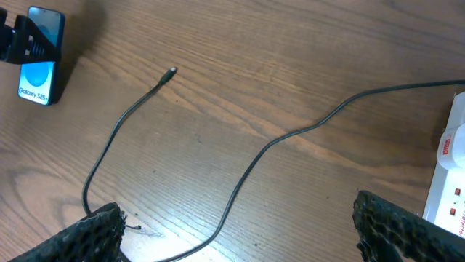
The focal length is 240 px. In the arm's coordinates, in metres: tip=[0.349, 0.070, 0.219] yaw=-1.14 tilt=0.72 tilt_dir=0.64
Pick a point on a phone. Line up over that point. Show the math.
Phone: pixel (38, 73)
Going straight down, the gripper lands at: (260, 202)
Offset right in the image ~ -0.354 m
Offset up in the image ~ 0.196 m
Image right, in the arm's axes = (cos(yaw), sin(yaw)) = (cos(-1.14), sin(-1.14)) = (0.418, -0.909)
Image up, in the arm's axes = (-sin(yaw), cos(yaw)) = (0.909, 0.418)
Move = offset right * image right + offset up * image up = -0.354 * (0.418, -0.909) + 0.196 * (0.909, 0.418) = (0.030, 0.404) m
New position = tip + move = (0.349, 0.070) + (0.030, 0.404) = (0.379, 0.474) m
Length of the move = sqrt(0.030**2 + 0.404**2) = 0.405 m
Lined up before moving (within 0.02 m)? 0.405 >= 0.02, so no
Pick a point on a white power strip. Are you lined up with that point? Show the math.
White power strip: pixel (445, 207)
Going straight down, the gripper lands at: (260, 202)
Offset right in the image ~ 0.198 m
Offset up in the image ~ -0.003 m
Image right, in the arm's axes = (cos(yaw), sin(yaw)) = (cos(-1.14), sin(-1.14)) = (0.418, -0.909)
Image up, in the arm's axes = (-sin(yaw), cos(yaw)) = (0.909, 0.418)
Move = offset right * image right + offset up * image up = 0.198 * (0.418, -0.909) + (-0.003) * (0.909, 0.418) = (0.080, -0.181) m
New position = tip + move = (0.349, 0.070) + (0.080, -0.181) = (0.429, -0.111) m
Length of the move = sqrt(0.080**2 + (-0.181)**2) = 0.198 m
Lined up (within 0.02 m)? 0.198 >= 0.02, so no
